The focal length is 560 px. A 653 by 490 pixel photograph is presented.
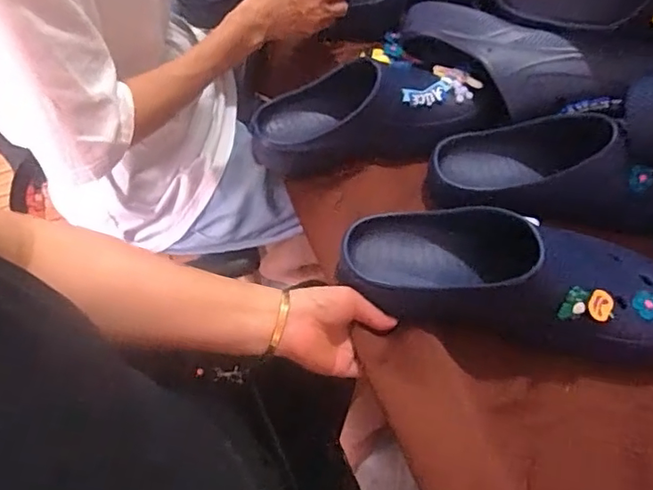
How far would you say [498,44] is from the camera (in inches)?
23.04

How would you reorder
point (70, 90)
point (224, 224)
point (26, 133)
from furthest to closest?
point (224, 224) > point (26, 133) > point (70, 90)

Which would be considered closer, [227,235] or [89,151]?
[89,151]

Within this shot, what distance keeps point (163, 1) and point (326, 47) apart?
8.42 inches

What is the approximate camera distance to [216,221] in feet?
2.480

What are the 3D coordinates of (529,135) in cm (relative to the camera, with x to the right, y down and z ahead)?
(21.5, -11.6, 59.4)

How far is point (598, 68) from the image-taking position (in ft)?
1.829

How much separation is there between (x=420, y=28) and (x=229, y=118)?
13.00 inches

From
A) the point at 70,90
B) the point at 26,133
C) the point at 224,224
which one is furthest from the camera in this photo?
the point at 224,224

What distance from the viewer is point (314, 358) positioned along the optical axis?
48.2 cm

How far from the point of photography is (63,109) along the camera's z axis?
0.473m

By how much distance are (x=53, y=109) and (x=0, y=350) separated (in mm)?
303

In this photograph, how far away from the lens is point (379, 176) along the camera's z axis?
2.063 ft

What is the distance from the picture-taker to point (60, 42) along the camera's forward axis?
17.46 inches

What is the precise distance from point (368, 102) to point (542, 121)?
18.2 cm

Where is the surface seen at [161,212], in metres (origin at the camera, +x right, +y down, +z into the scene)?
(-0.215, -0.042, 0.725)

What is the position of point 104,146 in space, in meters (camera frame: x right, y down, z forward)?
(-0.203, -0.090, 0.506)

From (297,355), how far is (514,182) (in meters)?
0.280

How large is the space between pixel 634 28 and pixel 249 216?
49.0cm

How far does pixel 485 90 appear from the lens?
2.003 feet

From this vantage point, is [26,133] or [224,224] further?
[224,224]

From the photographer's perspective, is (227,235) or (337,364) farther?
(227,235)

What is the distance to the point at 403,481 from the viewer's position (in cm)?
103.0
